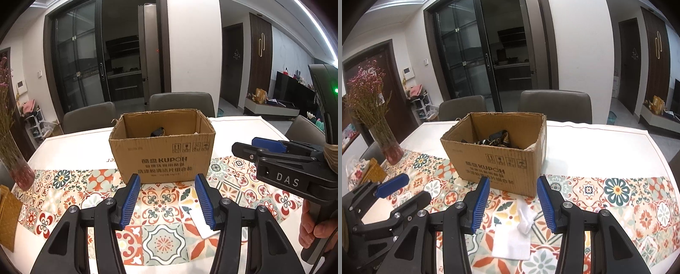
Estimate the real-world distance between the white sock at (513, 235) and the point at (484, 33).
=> Approximately 1.667 m.
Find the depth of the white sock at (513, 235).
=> Close to 0.222 m.
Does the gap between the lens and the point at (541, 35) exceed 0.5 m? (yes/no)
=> Yes.
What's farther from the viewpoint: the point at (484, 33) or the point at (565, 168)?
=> the point at (484, 33)
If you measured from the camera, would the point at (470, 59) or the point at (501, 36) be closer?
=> Going with the point at (470, 59).
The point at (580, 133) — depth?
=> The depth is 0.472 m.
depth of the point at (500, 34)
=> It's roughly 2.649 m from the lens.
